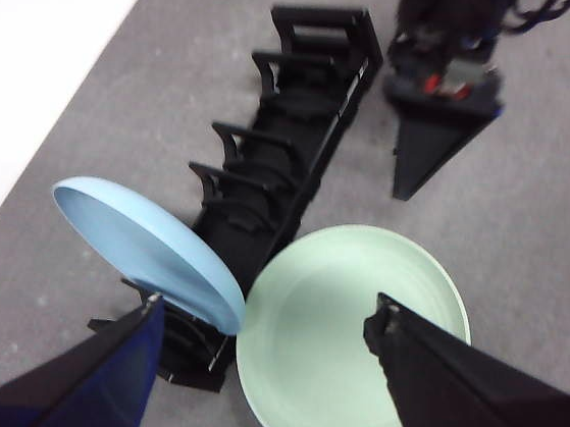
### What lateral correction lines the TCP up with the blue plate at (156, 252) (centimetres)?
Measured sideways from the fingers, the position of the blue plate at (156, 252) is 11.4 cm to the left.

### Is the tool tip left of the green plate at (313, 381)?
Yep.

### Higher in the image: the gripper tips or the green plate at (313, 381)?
The gripper tips are higher in the image.

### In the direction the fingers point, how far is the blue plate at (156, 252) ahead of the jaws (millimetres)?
Looking down the gripper's axis, the fingertips are behind the blue plate at (156, 252) by 309 mm.

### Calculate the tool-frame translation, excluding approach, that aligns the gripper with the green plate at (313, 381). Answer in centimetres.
The sideways and vertical offset from the gripper's axis to the green plate at (313, 381) is 4.0 cm to the right and 21.6 cm down.

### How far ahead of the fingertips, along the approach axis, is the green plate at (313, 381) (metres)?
The approach-axis offset between the TCP and the green plate at (313, 381) is 0.226 m.

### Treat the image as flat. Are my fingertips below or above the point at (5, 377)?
The fingertips appear above the point at (5, 377) in the image.

